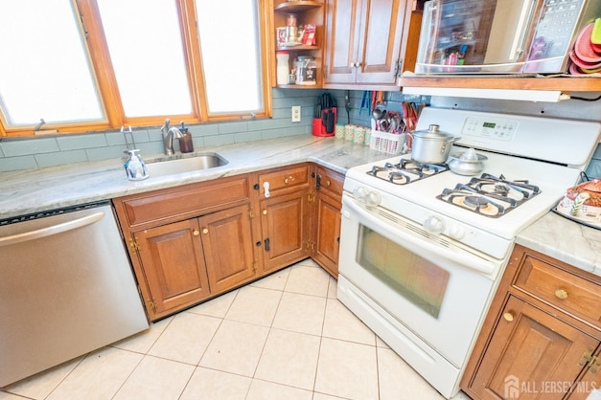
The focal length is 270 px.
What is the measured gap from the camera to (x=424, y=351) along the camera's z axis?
1.28 m

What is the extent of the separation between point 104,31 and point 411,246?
1.96 m

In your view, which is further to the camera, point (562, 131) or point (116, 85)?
point (116, 85)

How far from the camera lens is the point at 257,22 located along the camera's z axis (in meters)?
1.94

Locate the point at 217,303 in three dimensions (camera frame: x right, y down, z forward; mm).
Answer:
(-547, 680, 1783)

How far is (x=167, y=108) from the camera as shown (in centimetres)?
182

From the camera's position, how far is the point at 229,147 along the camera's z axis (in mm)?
1955

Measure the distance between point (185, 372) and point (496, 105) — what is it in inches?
81.4

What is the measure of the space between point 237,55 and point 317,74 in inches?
23.4

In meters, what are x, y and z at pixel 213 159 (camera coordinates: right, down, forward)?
(-0.60, -0.28, 1.87)

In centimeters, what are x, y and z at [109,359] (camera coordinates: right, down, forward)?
(-101, 84, 144)

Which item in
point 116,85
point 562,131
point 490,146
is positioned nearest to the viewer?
point 562,131

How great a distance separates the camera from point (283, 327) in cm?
162

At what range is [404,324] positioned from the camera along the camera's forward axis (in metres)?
1.34

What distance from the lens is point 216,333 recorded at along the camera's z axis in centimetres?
158

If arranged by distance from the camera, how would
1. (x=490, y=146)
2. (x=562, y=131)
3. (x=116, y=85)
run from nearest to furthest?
(x=562, y=131)
(x=490, y=146)
(x=116, y=85)

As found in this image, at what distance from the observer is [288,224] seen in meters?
1.91

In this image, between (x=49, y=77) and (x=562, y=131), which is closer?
(x=562, y=131)

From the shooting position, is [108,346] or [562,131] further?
[108,346]

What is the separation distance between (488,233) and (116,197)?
1.50 m

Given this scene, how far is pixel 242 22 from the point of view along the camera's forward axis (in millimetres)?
1910

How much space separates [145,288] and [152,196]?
532 mm

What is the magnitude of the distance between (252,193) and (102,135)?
3.16 feet
